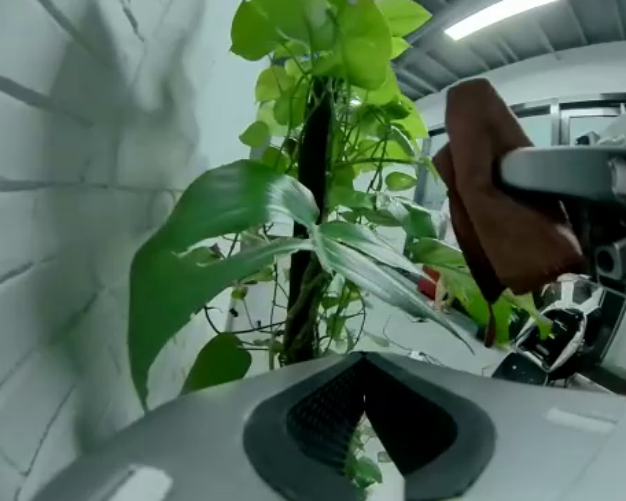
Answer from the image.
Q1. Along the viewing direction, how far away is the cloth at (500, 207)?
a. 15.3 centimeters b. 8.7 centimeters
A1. b

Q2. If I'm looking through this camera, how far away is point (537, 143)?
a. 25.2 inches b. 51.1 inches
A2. b

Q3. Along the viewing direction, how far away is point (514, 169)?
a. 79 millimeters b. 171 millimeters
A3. a

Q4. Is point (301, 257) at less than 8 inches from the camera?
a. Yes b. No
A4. b

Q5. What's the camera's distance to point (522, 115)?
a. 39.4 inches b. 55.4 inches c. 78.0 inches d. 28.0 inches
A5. b

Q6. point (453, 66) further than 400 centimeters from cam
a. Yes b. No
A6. b

